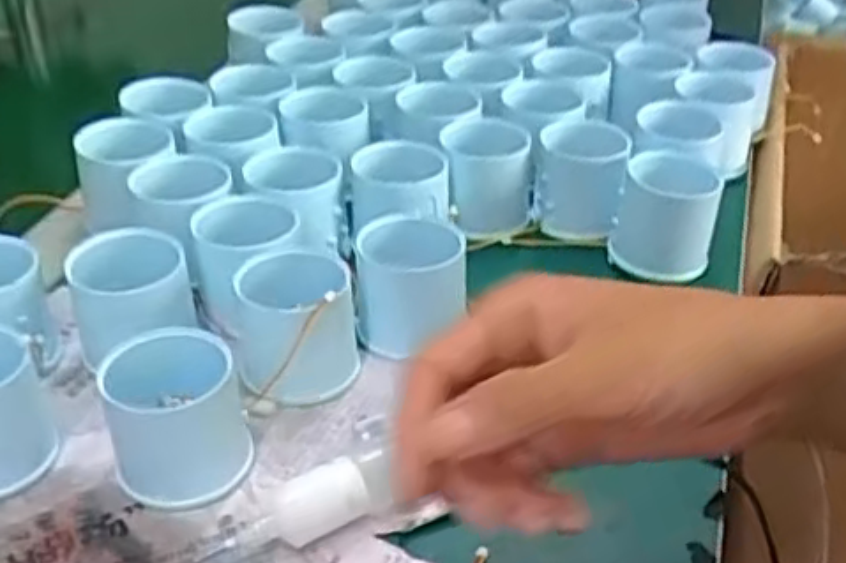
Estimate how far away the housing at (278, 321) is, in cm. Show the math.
Edges: (297, 247), (297, 406)
Actual size ≈ 7.2 cm
Size in pixels = 406 - 247 = 159 px
Focal length ≈ 1010 px
Depth = focal length * actual size / size in pixels = 1010 * 7.2 / 159 = 45.7 cm
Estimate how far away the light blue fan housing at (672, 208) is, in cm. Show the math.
Edges: (677, 151), (651, 281)
Actual size ≈ 7.3 cm
Size in pixels = sqrt((677 - 651)^2 + (281 - 151)^2) = 133 px
Depth = focal length * actual size / size in pixels = 1010 * 7.3 / 133 = 55.4 cm
